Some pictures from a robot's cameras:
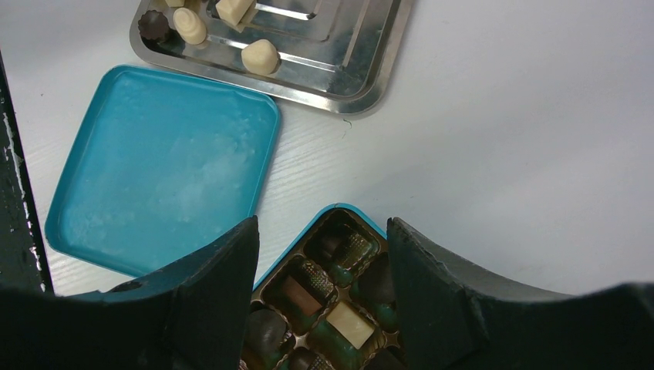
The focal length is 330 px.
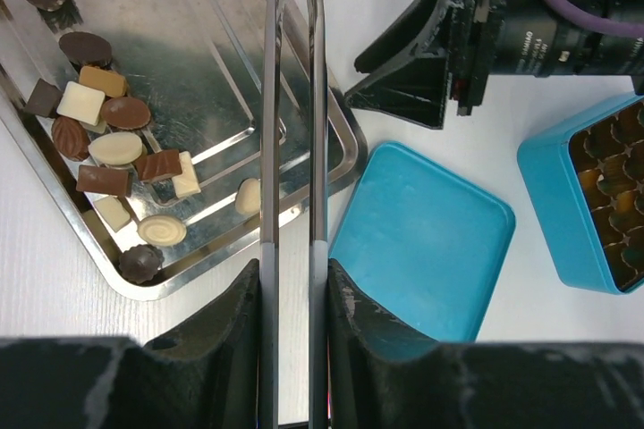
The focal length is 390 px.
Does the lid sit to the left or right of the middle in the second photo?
right

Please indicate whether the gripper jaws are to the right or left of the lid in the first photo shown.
right

